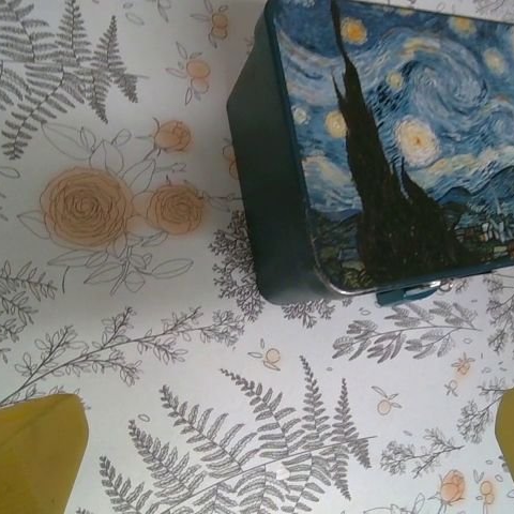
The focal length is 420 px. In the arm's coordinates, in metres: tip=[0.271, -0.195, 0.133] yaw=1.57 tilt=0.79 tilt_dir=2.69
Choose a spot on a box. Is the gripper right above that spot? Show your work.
Box: at (420, 150)
Going straight down, the gripper lands at: (192, 384)
Gap right in the picture ~ 0.081 m
Gap up in the picture ~ 0.099 m
Picture right, in the arm's axes = (cos(yaw), sin(yaw)) = (cos(1.57), sin(1.57)) = (0.001, 1.000)
Picture up, in the arm's axes = (-sin(yaw), cos(yaw)) = (-1.000, 0.001)
Move = gap right * picture right + gap up * picture up = 0.081 * (0.001, 1.000) + 0.099 * (-1.000, 0.001) = (-0.099, 0.081) m
Goal = tip + move = (0.271, -0.195) + (-0.099, 0.081) = (0.172, -0.114) m
Distance to move = sqrt((-0.099)**2 + 0.081**2) = 0.128 m
Lined up (within 0.02 m)? 0.128 >= 0.02, so no
